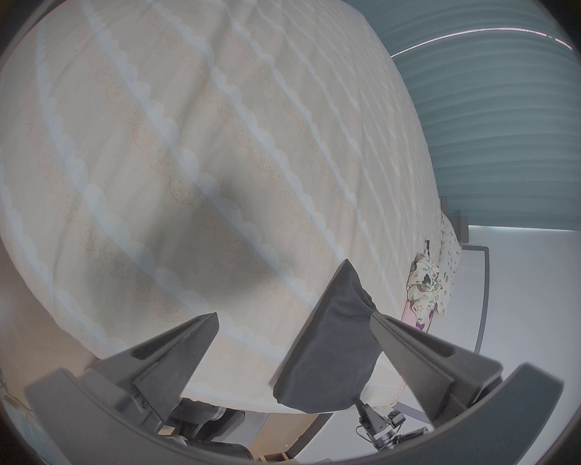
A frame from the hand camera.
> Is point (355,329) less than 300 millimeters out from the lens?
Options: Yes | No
Yes
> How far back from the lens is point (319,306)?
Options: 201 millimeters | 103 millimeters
201 millimeters
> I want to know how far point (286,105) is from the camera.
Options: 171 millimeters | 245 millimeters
171 millimeters
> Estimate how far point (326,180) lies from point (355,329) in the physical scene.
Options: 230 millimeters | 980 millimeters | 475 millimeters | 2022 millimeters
230 millimeters
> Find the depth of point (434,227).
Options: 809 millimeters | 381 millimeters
809 millimeters
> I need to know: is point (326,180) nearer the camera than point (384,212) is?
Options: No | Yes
Yes
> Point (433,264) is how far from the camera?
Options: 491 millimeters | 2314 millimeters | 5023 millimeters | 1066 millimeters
491 millimeters
